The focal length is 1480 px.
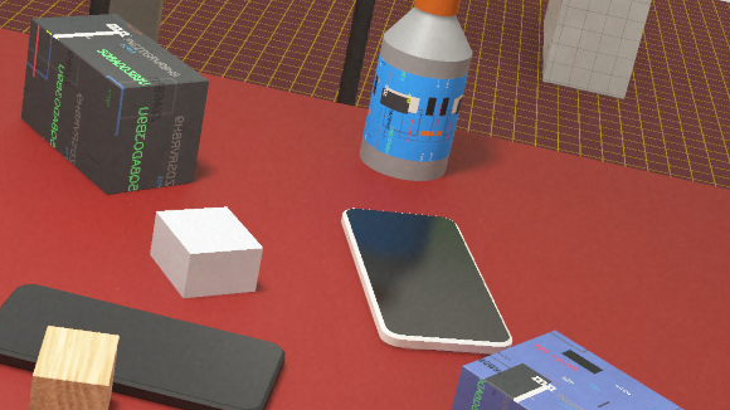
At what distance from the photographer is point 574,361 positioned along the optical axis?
0.776 m

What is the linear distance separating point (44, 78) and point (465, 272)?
30.0 centimetres

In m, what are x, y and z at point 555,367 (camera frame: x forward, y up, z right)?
(0.766, -0.084, 0.099)

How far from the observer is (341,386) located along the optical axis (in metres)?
0.764

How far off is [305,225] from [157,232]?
116 millimetres

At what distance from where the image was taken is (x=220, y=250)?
2.667ft

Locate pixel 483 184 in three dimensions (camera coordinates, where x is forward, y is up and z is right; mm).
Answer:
(1037, 15, 83)

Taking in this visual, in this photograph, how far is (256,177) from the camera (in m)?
0.975

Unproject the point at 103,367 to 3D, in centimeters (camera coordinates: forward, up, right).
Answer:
(67.5, -7.4, -11.8)

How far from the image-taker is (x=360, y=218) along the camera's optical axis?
0.930 m

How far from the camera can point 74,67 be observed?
921 millimetres

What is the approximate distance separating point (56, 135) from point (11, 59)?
154 mm

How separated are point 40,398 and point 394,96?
15.93 inches

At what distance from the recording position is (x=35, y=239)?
0.844m

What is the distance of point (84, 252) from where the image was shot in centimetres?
84.1

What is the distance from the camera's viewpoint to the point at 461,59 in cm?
99.1
